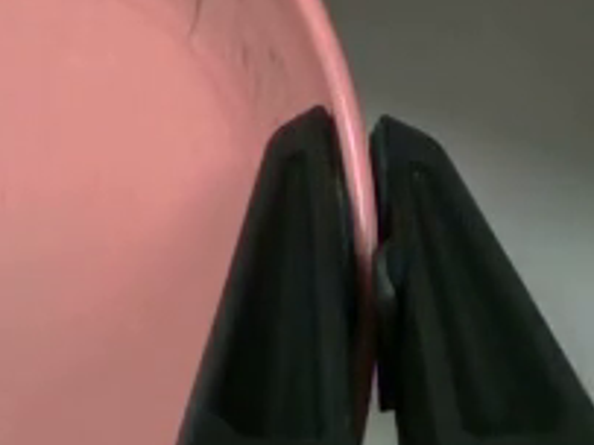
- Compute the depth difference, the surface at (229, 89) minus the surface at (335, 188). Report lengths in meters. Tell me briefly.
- Close to 0.033 m.
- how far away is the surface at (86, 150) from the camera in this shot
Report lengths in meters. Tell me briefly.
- It's roughly 0.150 m from the lens.
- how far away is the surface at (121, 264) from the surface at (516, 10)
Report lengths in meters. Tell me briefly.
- Around 0.233 m, point to point.
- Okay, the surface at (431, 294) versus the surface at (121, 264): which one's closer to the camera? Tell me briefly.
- The surface at (431, 294).
